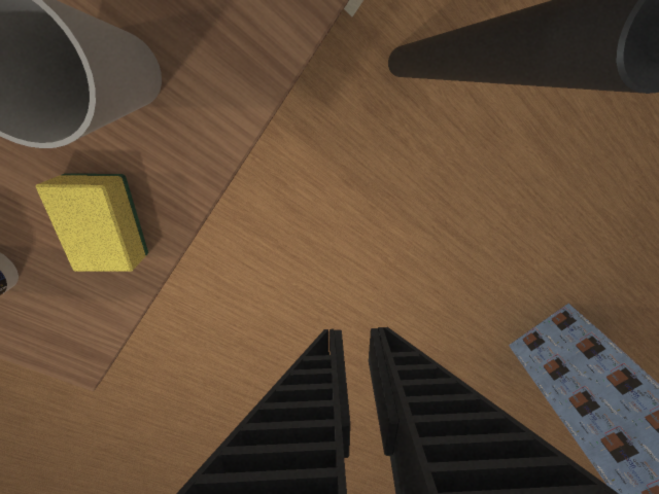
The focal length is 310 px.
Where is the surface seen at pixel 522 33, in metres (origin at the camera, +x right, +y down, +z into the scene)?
(0.225, -0.249, 0.363)

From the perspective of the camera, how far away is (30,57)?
205 millimetres

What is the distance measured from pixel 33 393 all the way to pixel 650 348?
351.4 cm

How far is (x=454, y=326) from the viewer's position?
1.64 meters

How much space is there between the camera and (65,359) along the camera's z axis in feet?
1.38

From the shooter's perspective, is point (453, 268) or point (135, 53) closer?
point (135, 53)

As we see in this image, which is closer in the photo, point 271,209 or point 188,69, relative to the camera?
point 188,69

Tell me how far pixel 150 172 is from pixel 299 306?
127.8cm

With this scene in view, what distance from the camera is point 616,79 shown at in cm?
26.7

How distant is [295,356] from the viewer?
1699 mm

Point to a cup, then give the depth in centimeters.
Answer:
[59, 75], 22.6 centimeters

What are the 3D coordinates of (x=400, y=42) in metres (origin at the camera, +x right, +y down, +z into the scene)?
(0.228, -0.661, 1.008)

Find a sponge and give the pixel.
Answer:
[95, 220]

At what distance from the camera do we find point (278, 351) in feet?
5.49

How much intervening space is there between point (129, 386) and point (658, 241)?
278.1 cm

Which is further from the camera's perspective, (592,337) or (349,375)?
(349,375)

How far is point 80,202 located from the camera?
275mm

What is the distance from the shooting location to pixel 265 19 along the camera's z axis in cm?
24.6

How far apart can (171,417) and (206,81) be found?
221.3cm
